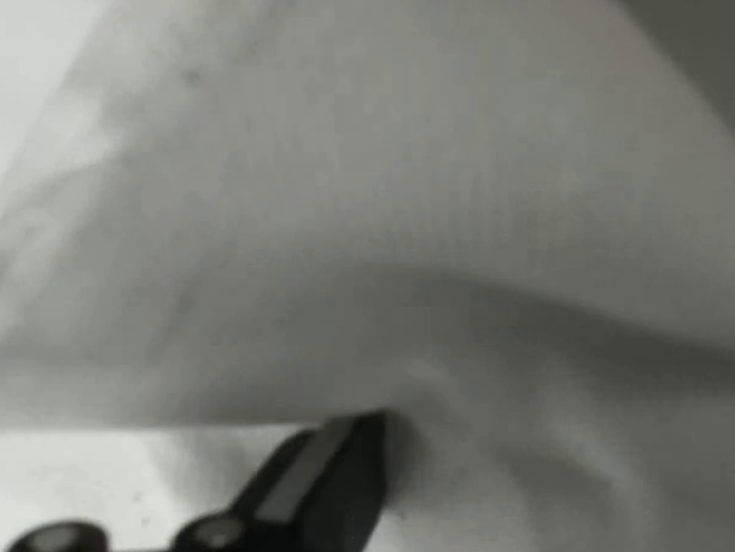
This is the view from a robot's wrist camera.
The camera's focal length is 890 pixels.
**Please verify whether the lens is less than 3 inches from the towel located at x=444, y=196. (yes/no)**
no

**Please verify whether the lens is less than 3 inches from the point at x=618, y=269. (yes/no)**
no

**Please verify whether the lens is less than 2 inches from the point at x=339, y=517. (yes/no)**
no

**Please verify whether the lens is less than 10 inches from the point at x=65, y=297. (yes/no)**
yes

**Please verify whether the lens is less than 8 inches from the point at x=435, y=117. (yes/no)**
yes

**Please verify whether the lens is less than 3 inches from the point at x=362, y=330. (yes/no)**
no

